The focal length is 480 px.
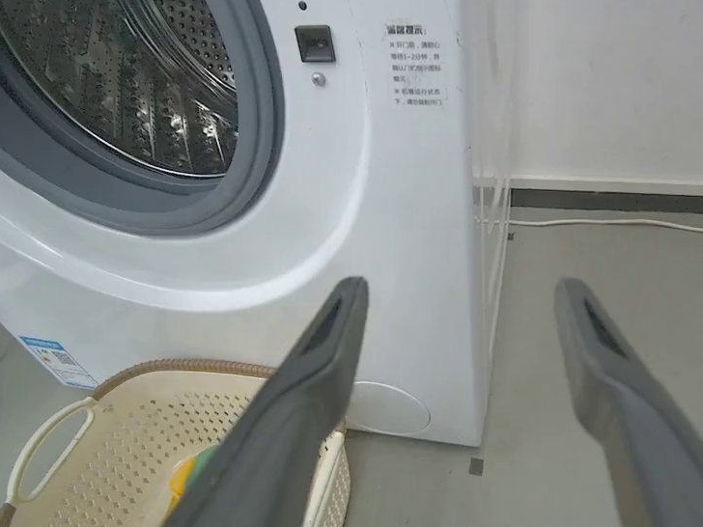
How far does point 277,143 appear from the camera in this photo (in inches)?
14.64

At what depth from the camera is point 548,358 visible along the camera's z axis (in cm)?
63.8

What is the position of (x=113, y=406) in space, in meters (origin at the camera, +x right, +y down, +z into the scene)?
(-0.262, 0.160, 0.582)

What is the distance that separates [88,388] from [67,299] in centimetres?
21.3

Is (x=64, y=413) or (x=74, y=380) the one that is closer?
(x=64, y=413)

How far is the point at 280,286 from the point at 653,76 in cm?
66.4

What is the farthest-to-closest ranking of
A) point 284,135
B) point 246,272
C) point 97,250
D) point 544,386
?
point 544,386
point 97,250
point 246,272
point 284,135

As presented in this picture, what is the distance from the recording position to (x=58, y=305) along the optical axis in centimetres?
59.8

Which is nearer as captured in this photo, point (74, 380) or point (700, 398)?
point (700, 398)

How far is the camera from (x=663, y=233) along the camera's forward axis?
0.766 m

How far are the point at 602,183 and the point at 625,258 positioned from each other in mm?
153

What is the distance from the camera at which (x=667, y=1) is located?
602 mm

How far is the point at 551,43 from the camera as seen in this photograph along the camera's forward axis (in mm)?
699

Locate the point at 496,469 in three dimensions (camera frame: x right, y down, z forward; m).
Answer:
(0.173, 0.250, 0.545)

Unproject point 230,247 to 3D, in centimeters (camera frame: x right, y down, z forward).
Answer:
(-10.9, -1.5, 46.1)

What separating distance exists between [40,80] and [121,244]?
182 millimetres

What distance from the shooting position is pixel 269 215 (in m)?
0.419

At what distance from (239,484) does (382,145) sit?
271mm

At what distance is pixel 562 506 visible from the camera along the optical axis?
0.495 meters

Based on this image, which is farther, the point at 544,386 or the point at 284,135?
the point at 544,386

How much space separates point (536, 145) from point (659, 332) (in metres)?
0.391

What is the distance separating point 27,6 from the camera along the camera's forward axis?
0.481 meters

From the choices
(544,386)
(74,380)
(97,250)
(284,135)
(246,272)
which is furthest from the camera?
(74,380)
